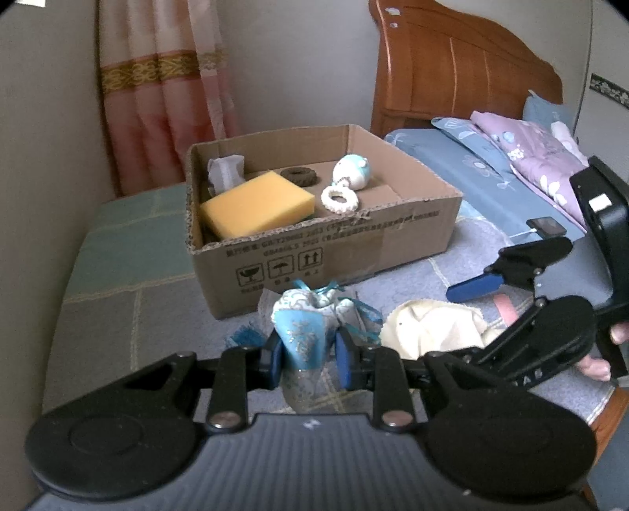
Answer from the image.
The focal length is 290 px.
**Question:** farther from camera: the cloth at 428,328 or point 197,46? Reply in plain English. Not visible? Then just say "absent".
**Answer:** Point 197,46 sits farther back.

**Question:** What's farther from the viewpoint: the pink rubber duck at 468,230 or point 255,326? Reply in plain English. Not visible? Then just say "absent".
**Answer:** absent

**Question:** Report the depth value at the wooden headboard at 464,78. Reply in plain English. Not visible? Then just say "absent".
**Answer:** Depth: 996 mm.

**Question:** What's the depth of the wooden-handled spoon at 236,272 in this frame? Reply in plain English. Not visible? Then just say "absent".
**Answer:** absent

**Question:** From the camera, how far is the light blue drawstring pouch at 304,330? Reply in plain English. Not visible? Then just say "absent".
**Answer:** Roughly 136 mm.

